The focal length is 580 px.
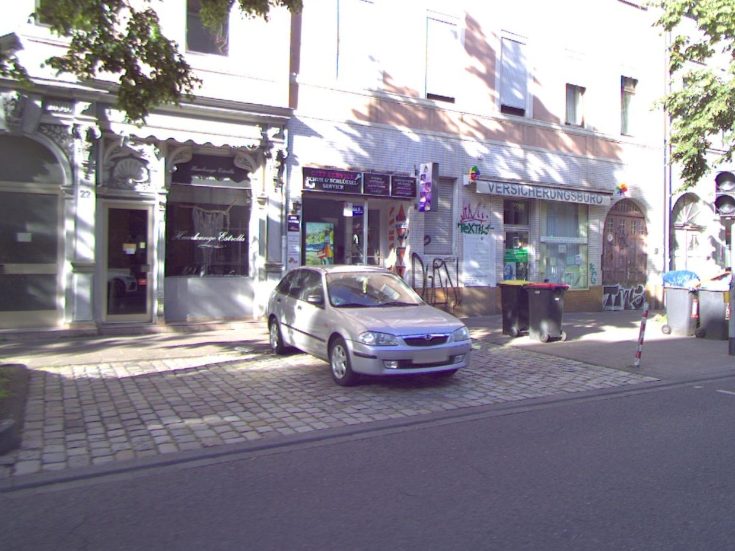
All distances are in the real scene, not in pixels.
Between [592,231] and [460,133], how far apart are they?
5.54m

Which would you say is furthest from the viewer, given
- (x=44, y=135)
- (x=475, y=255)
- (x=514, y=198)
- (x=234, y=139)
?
(x=514, y=198)

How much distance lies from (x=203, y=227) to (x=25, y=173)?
336 centimetres

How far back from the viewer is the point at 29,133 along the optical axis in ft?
34.3

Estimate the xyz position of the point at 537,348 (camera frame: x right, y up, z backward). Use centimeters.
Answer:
(289, -119, -984)

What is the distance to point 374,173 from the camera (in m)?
13.6

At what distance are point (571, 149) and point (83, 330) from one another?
13426 millimetres

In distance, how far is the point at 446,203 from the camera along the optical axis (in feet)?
49.1

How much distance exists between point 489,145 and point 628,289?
24.0 ft

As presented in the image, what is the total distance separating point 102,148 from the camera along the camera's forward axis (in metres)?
11.0

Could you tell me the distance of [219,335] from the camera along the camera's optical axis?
10.7 m

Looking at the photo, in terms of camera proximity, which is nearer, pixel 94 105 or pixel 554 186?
pixel 94 105

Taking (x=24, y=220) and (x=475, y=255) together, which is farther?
(x=475, y=255)

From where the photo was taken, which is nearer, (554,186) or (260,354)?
(260,354)

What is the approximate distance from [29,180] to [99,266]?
1.88 meters

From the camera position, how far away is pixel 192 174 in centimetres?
1203

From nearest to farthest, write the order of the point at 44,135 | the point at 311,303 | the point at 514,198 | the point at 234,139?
1. the point at 311,303
2. the point at 44,135
3. the point at 234,139
4. the point at 514,198

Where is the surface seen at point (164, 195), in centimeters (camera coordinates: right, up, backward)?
(-425, 163, -1235)

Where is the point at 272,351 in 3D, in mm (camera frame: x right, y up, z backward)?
(-1511, -1165, -9492)

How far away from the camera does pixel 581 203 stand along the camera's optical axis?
17.2 m

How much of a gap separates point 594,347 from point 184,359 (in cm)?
669

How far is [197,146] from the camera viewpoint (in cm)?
1191

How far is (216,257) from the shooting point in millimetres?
16304
